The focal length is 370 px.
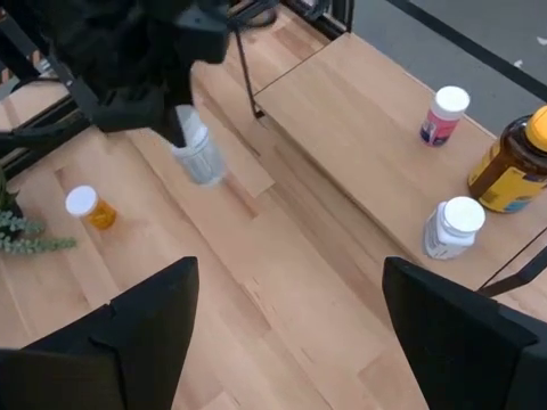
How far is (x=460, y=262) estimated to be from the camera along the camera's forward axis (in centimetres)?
44.4

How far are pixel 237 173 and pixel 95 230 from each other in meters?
0.24

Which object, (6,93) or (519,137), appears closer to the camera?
(519,137)

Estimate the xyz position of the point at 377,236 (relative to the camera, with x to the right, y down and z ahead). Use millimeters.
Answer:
(142, 43, 514)

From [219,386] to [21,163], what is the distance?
1.627 feet

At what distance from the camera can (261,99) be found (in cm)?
57.7

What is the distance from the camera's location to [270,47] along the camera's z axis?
68.5 centimetres

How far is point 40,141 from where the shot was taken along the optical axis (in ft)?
1.98

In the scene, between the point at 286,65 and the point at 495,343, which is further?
the point at 286,65

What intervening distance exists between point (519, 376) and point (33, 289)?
623mm

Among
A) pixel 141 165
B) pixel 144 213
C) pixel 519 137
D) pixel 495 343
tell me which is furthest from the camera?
pixel 141 165

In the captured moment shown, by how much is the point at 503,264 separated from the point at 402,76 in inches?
11.96

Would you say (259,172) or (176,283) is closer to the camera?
(176,283)

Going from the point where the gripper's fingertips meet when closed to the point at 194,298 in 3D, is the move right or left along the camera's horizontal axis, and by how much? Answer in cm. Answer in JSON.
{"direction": "left", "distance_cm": 2.8}

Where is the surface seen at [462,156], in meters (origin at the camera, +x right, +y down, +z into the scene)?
(0.251, -0.065, 0.502)

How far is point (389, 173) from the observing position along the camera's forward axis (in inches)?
19.83

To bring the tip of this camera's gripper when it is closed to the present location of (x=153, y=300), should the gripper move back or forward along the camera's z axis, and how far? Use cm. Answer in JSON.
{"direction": "back", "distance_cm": 3.4}

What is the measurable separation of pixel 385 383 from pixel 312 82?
1.415 ft

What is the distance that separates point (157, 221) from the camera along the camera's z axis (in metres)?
0.56

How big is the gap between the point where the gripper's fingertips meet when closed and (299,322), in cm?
39.2

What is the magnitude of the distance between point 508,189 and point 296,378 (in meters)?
0.32

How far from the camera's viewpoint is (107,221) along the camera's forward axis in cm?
55.3

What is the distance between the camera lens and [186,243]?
1.768 feet

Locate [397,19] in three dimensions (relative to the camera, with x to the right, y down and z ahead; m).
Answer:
(0.593, -0.890, 1.799)

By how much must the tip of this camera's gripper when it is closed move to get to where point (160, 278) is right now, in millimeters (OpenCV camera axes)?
(-34, -1, -22)

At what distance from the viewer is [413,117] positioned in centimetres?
53.7

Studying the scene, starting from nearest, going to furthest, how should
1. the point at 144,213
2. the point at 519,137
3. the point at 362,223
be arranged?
the point at 519,137
the point at 362,223
the point at 144,213
